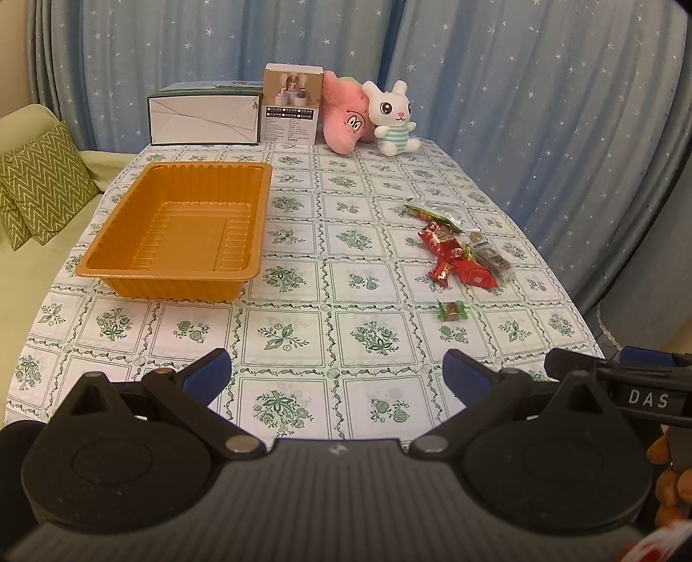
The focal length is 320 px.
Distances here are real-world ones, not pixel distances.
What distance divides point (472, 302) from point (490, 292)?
47mm

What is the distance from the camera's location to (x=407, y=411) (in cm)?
29.3

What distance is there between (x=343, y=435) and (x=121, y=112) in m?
1.40

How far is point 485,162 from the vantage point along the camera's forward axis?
993 millimetres

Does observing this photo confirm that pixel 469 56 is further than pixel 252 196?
Yes

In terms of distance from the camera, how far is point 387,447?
59 millimetres

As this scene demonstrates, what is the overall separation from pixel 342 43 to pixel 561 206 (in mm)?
1007

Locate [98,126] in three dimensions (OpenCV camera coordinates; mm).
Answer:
(-1037, -636, 1004)

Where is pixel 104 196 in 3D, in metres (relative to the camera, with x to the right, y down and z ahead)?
(-0.435, -0.144, 0.474)

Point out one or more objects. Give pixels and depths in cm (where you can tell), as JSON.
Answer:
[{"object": "single green-wrapped candy", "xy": [452, 311], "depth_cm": 38.4}, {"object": "small product carton", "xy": [292, 103], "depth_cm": 66.2}, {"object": "empty orange tray", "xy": [108, 263]}, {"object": "pink plush", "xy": [346, 119], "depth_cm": 70.2}, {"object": "zigzag cushion", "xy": [39, 186]}, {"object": "white bunny plush", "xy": [391, 119], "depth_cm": 68.7}]

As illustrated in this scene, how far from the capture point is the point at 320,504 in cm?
4.4

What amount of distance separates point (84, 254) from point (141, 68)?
1.04m

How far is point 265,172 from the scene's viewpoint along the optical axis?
472 millimetres

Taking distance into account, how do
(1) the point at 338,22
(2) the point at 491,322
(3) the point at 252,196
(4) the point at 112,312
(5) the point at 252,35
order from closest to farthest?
(4) the point at 112,312, (2) the point at 491,322, (3) the point at 252,196, (1) the point at 338,22, (5) the point at 252,35

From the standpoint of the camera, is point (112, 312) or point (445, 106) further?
point (445, 106)

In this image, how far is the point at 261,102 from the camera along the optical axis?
64.3cm

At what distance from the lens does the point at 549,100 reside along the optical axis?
2.521ft

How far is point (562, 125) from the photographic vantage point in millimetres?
834
